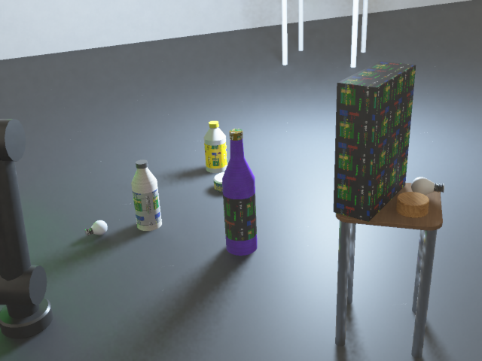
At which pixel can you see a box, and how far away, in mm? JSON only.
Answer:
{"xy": [372, 138], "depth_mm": 834}

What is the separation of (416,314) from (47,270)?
832 millimetres

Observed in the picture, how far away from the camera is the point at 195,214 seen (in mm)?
1523

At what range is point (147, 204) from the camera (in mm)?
1420

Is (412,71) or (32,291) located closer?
(412,71)

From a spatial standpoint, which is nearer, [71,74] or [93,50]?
[71,74]

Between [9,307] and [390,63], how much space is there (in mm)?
843

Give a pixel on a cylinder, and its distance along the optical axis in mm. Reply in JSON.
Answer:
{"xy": [412, 204], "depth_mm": 890}

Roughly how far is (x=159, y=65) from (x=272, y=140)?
1443 mm

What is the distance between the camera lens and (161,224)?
1.48 metres

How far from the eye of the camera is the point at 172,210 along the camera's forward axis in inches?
61.16

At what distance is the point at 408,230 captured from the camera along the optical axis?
54.96 inches

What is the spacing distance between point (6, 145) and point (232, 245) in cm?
56.8

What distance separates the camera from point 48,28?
362.5cm

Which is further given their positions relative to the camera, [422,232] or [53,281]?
[53,281]

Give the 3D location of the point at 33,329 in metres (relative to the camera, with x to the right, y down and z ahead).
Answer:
(-0.405, 0.292, 1.082)

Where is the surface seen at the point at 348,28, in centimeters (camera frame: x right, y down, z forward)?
(78.1, -110.4, 403.7)

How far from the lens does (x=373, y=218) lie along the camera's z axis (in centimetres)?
90.3

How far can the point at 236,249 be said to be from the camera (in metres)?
1.32
